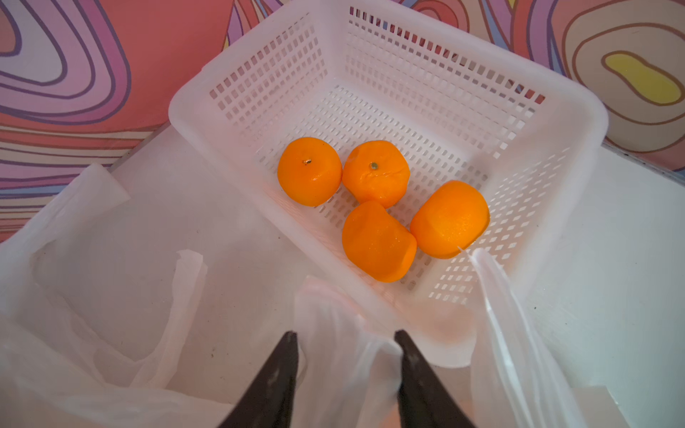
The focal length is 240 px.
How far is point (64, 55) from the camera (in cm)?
29.0
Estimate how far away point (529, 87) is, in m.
0.24
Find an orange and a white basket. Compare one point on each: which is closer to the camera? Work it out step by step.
Orange: pixel (379, 244), depth: about 21.1 cm
White basket: pixel (348, 73), depth: about 37.2 cm
Depths: 21.1 < 37.2
Answer: orange
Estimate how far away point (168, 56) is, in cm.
36.4
